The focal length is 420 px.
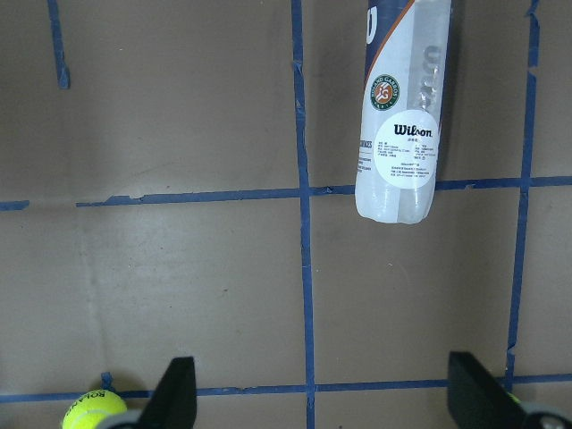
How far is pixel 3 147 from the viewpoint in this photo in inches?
17.43

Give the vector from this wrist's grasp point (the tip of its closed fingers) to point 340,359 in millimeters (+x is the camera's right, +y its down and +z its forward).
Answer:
(51, 114, 332)

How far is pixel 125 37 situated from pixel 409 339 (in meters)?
0.45

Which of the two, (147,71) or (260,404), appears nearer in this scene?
(147,71)

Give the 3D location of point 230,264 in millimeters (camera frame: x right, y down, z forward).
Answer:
(-65, 56, 468)

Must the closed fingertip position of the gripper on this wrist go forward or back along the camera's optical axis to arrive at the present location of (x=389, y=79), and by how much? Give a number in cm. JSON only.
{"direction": "forward", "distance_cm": 19.8}

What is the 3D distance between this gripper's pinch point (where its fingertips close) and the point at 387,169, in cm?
24.7

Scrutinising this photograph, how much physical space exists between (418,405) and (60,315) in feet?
1.44

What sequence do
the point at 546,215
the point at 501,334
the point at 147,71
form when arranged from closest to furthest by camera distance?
the point at 147,71 < the point at 546,215 < the point at 501,334

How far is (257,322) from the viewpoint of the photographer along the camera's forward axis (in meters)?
0.48

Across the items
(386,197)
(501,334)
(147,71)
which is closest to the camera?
(386,197)

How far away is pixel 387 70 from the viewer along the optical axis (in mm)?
358

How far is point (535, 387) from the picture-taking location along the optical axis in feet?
1.63

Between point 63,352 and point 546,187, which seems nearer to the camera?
point 546,187

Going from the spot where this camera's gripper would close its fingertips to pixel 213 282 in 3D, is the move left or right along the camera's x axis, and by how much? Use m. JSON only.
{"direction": "left", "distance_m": 0.097}

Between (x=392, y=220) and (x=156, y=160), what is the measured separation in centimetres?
25.2

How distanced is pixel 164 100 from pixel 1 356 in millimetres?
366

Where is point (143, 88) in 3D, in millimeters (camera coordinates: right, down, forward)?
(-149, -130, 429)

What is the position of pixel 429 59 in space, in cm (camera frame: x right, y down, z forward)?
(12.0, -13.2, 35.3)

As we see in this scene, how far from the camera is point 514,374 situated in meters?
0.49

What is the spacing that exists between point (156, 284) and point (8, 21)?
0.31m

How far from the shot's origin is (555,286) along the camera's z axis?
0.47 metres

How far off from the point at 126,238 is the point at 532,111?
45.4 cm

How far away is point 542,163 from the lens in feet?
1.45

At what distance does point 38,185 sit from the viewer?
17.75 inches

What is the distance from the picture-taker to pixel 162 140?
1.442 feet
